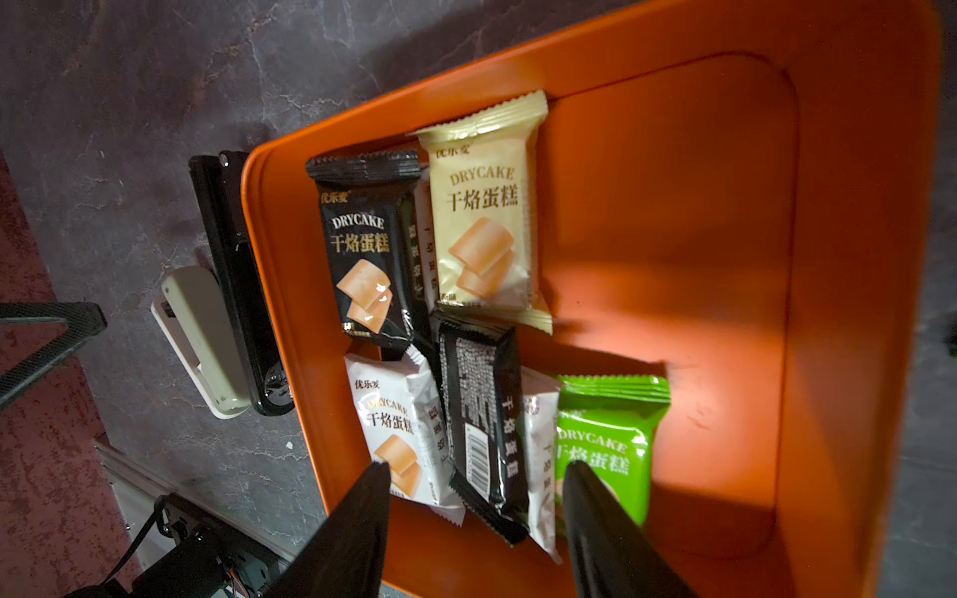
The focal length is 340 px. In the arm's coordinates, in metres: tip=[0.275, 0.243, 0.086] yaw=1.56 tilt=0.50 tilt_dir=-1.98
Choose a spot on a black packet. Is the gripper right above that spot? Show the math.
Black packet: at (476, 347)
Where the gripper would land: (519, 409)
Gap right in the image ≈ -0.018 m
Gap up in the image ≈ 0.020 m
Image right, in the arm's axes = (cos(yaw), sin(yaw)) = (cos(1.56), sin(1.56)) = (0.011, 1.000)
Image up, in the arm's axes = (-sin(yaw), cos(yaw)) = (-1.000, 0.011)
Move = gap right · image right + gap up · image up = -0.018 · (0.011, 1.000) + 0.020 · (-1.000, 0.011) = (-0.020, -0.018) m
Target = tip + move = (0.275, 0.243) + (-0.020, -0.018) = (0.255, 0.225) m
Distance to move = √((-0.020)² + (-0.018)²) = 0.027 m
Lined up (within 0.02 m)? 0.027 ≥ 0.02, so no
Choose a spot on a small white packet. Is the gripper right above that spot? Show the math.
Small white packet: at (540, 387)
Where the gripper would land: (519, 409)
Gap right in the image ≈ 0.006 m
Gap up in the image ≈ 0.006 m
Image right, in the arm's axes = (cos(yaw), sin(yaw)) = (cos(1.56), sin(1.56)) = (0.011, 1.000)
Image up, in the arm's axes = (-sin(yaw), cos(yaw)) = (-1.000, 0.011)
Move = gap right · image right + gap up · image up = 0.006 · (0.011, 1.000) + 0.006 · (-1.000, 0.011) = (-0.006, 0.006) m
Target = tip + move = (0.275, 0.243) + (-0.006, 0.006) = (0.269, 0.249) m
Distance to move = √((-0.006)² + 0.006²) = 0.008 m
Lined up (within 0.02 m)? 0.008 < 0.02, so yes
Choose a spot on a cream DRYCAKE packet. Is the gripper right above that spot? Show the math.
Cream DRYCAKE packet: at (480, 148)
Where the gripper would land: (519, 409)
Gap right in the image ≈ -0.025 m
Gap up in the image ≈ 0.090 m
Image right, in the arm's axes = (cos(yaw), sin(yaw)) = (cos(1.56), sin(1.56)) = (0.011, 1.000)
Image up, in the arm's axes = (-sin(yaw), cos(yaw)) = (-1.000, 0.011)
Move = gap right · image right + gap up · image up = -0.025 · (0.011, 1.000) + 0.090 · (-1.000, 0.011) = (-0.090, -0.024) m
Target = tip + move = (0.275, 0.243) + (-0.090, -0.024) = (0.185, 0.219) m
Distance to move = √((-0.090)² + (-0.024)²) = 0.093 m
Lined up (within 0.02 m)? 0.093 ≥ 0.02, so no
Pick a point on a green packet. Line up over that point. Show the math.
Green packet: at (613, 409)
Where the gripper would land: (519, 409)
Gap right in the image ≈ 0.032 m
Gap up in the image ≈ -0.003 m
Image right, in the arm's axes = (cos(yaw), sin(yaw)) = (cos(1.56), sin(1.56)) = (0.011, 1.000)
Image up, in the arm's axes = (-sin(yaw), cos(yaw)) = (-1.000, 0.011)
Move = gap right · image right + gap up · image up = 0.032 · (0.011, 1.000) + (-0.003) · (-1.000, 0.011) = (0.003, 0.032) m
Target = tip + move = (0.275, 0.243) + (0.003, 0.032) = (0.278, 0.275) m
Distance to move = √(0.003² + 0.032²) = 0.032 m
Already lined up (within 0.02 m)? 0.032 ≥ 0.02, so no
